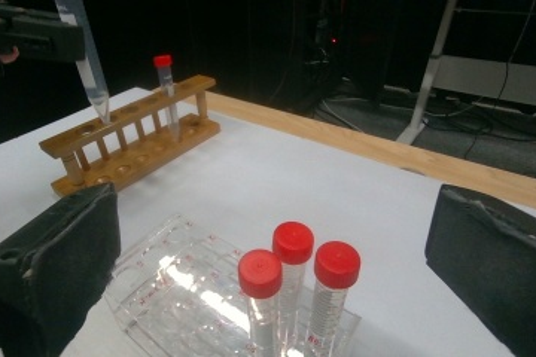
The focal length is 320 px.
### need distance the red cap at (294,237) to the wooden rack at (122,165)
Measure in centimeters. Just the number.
32.1

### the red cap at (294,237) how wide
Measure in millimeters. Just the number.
20

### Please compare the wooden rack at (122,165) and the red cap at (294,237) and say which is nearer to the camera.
red cap

